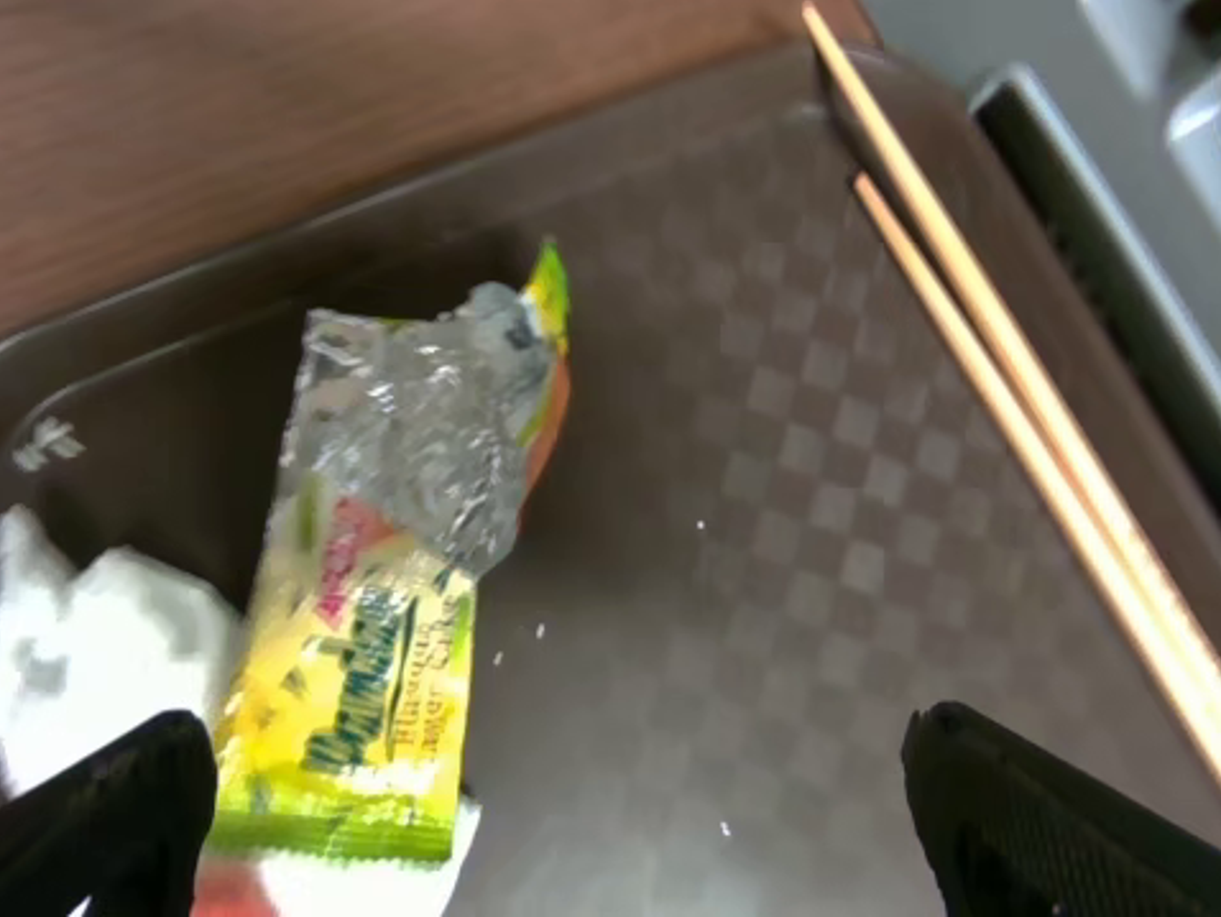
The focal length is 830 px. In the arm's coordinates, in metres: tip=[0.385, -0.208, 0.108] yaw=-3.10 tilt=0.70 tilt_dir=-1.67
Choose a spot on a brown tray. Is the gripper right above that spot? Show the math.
Brown tray: pixel (788, 573)
Going straight down, the gripper lands at: (504, 701)
Gap right in the picture ≈ 0.072 m
Gap up in the picture ≈ 0.032 m
Picture right, in the arm's axes = (cos(yaw), sin(yaw)) = (cos(-3.10), sin(-3.10)) = (-0.999, -0.042)
Picture up, in the arm's axes = (-sin(yaw), cos(yaw)) = (0.042, -0.999)
Move = gap right × picture right + gap up × picture up = 0.072 × (-0.999, -0.042) + 0.032 × (0.042, -0.999) = (-0.071, -0.035) m
New position = tip + move = (0.385, -0.208) + (-0.071, -0.035) = (0.314, -0.243) m
Distance to move = √((-0.071)² + (-0.035)²) = 0.079 m
Lined up (within 0.02 m)? 0.079 ≥ 0.02, so no
